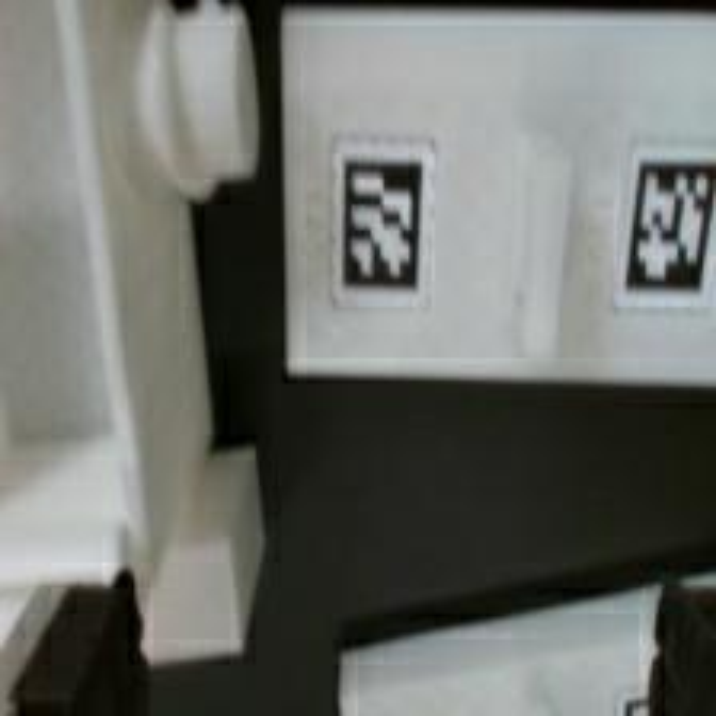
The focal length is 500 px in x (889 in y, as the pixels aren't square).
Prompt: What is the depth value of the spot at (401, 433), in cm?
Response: 16 cm.

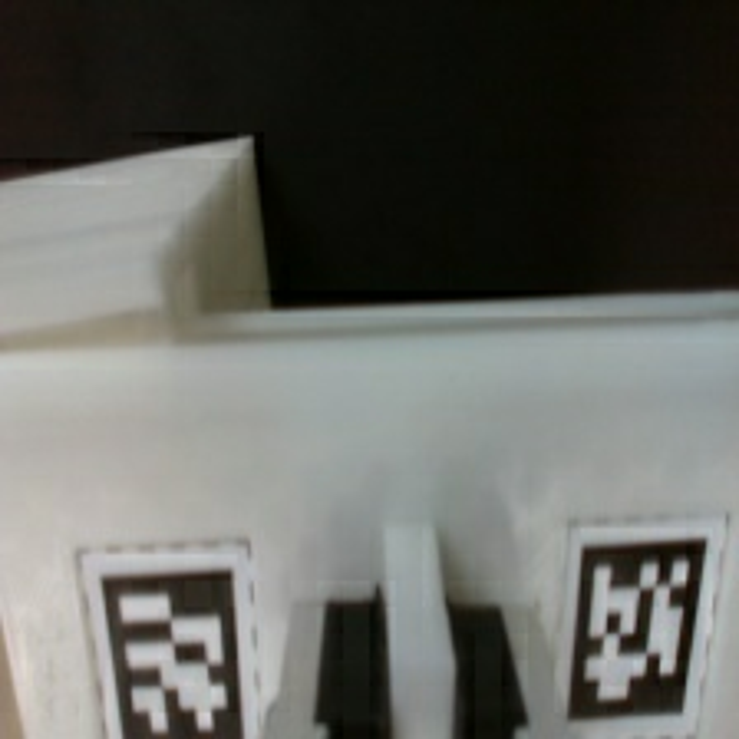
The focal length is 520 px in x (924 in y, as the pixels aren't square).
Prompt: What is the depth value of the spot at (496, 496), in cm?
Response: 7 cm.

